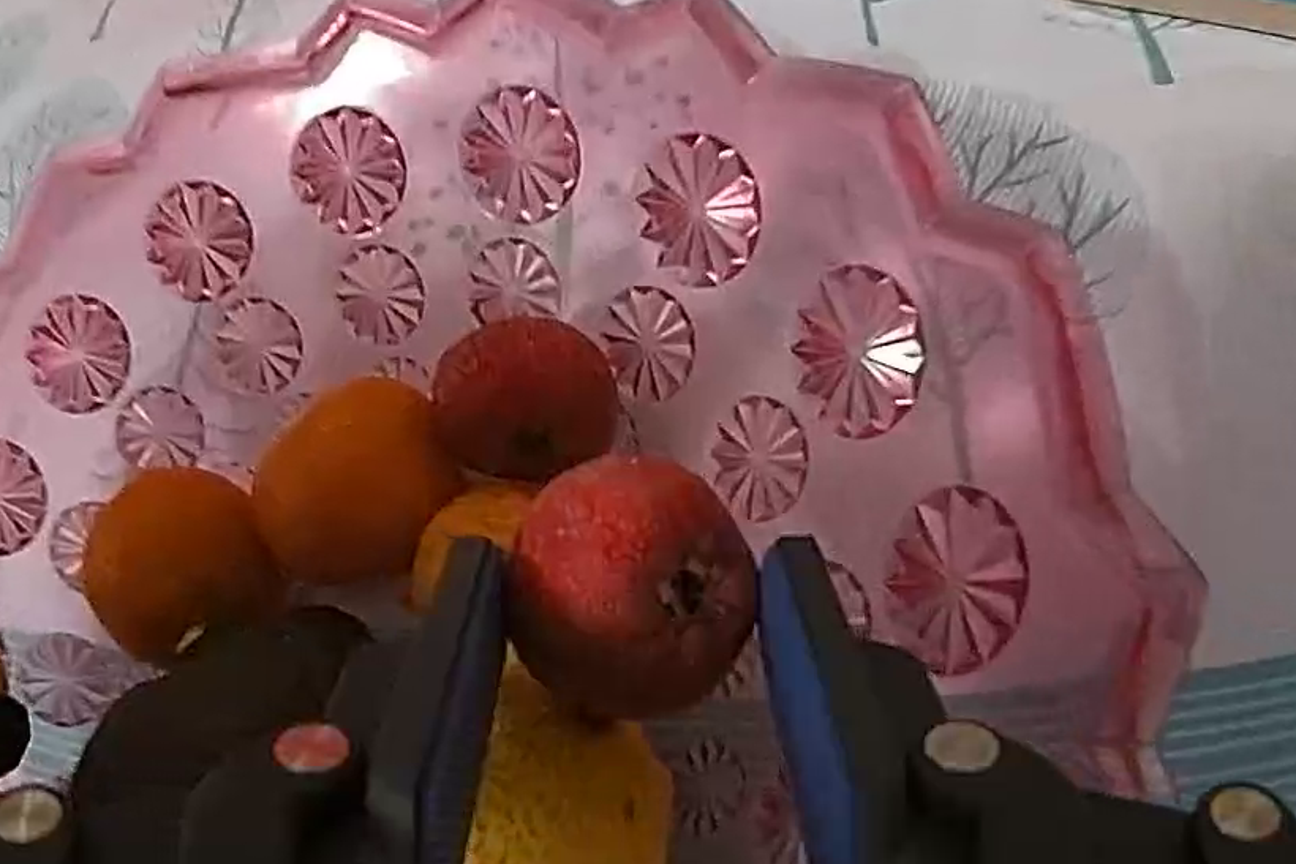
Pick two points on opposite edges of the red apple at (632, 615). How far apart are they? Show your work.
Actual span ≈ 3.3 cm
Endpoints: (632, 455), (632, 717)
Span in the image = 717 - 455 = 262 px
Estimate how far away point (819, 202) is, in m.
0.165
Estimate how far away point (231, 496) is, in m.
0.189
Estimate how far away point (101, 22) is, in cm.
36.5
